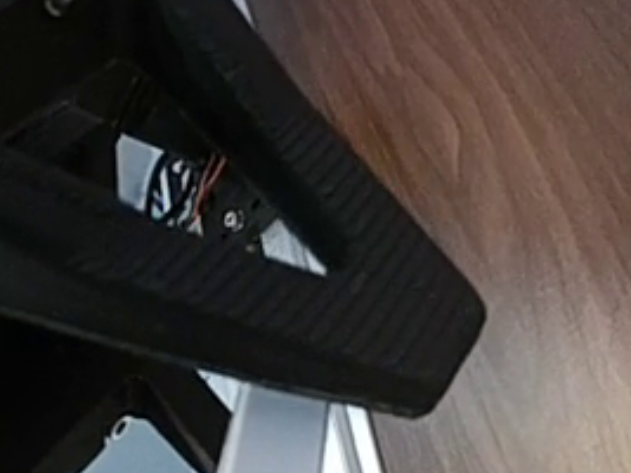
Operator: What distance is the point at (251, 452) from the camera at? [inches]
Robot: approx. 3.2 in
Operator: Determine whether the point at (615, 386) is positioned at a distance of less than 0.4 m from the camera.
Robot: yes
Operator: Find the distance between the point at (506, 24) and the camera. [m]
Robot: approx. 0.356 m
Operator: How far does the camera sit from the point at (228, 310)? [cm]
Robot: approx. 7.4 cm
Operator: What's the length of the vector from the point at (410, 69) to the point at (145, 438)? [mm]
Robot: approx. 273 mm
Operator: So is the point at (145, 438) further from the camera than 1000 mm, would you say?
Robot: no
